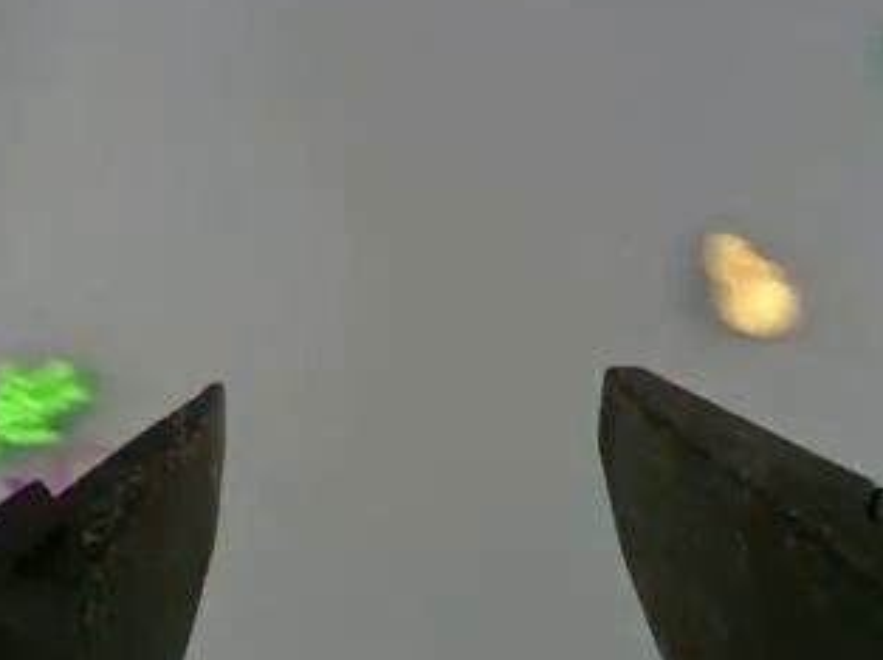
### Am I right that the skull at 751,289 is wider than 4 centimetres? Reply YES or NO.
NO

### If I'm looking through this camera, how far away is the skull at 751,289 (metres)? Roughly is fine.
0.21 metres

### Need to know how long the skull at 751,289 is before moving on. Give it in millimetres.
27 millimetres

